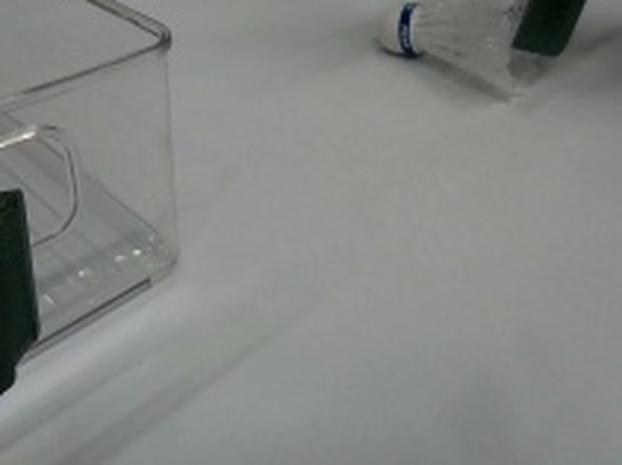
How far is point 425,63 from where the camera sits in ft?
1.072

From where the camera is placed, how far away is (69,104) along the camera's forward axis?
138 millimetres

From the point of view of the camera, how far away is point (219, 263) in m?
0.205

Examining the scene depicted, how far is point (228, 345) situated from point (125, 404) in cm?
3.2

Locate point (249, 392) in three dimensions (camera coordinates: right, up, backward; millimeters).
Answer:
(-16, -42, -170)

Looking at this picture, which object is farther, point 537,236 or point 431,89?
point 431,89

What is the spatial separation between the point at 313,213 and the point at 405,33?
141 millimetres

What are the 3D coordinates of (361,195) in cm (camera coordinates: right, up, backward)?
(1.8, 1.4, -23.8)

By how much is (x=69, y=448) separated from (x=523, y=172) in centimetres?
19.4

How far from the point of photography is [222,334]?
18.4cm

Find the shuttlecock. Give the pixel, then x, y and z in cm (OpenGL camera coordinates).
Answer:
[461,25], at (7.2, 10.0, -30.4)

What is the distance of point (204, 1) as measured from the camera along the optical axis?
37.1 cm

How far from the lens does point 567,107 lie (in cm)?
30.4

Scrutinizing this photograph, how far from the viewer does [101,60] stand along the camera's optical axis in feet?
0.593

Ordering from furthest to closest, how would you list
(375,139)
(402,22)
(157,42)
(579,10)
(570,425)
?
1. (402,22)
2. (579,10)
3. (375,139)
4. (570,425)
5. (157,42)

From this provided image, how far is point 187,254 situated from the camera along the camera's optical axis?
8.16 inches

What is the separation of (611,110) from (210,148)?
19.3cm

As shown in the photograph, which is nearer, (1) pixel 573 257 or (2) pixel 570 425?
(2) pixel 570 425
